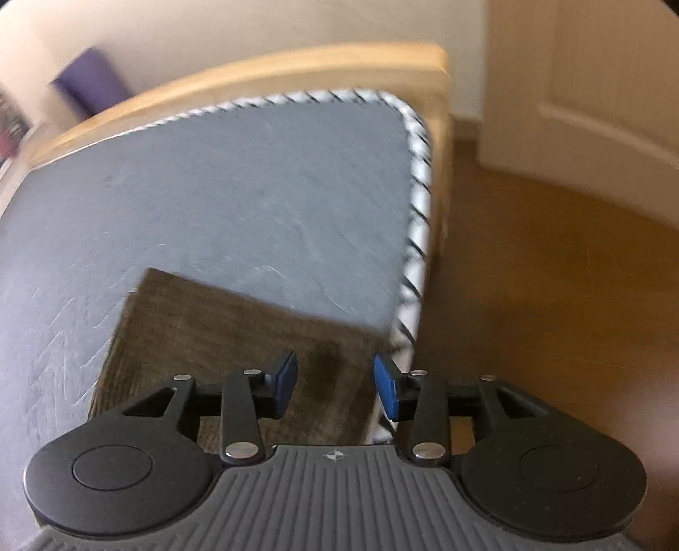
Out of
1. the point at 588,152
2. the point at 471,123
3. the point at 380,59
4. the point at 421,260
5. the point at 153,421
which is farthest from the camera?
the point at 471,123

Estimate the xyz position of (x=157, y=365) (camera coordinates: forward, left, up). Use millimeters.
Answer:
(241, 155, -72)

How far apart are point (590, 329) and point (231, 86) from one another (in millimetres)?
817

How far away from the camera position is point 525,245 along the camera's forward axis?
0.640 m

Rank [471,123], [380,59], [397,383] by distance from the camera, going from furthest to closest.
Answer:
[471,123] → [380,59] → [397,383]

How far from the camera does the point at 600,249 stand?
58.3cm

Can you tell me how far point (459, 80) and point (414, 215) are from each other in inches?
25.56

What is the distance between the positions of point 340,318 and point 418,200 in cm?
11.7

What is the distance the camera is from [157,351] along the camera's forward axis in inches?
9.74

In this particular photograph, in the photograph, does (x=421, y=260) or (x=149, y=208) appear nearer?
(x=421, y=260)

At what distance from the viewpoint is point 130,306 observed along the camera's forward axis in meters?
0.275

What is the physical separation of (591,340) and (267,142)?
28.38 inches

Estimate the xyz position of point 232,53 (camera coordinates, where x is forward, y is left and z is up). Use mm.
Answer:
(694, 290, 653)

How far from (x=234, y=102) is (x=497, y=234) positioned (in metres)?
0.612

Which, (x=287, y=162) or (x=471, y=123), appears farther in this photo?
(x=471, y=123)

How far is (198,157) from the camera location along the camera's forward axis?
366mm

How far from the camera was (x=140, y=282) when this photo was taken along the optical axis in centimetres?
28.8

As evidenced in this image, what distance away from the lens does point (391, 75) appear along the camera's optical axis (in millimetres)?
301

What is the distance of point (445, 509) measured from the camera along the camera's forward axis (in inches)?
1.61

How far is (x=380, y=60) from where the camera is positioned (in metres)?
0.302

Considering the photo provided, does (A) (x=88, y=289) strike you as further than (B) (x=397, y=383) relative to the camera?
Yes

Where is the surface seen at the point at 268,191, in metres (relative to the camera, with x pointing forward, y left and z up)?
(0.299, 0.064, 0.090)

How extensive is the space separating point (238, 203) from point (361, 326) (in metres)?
0.180
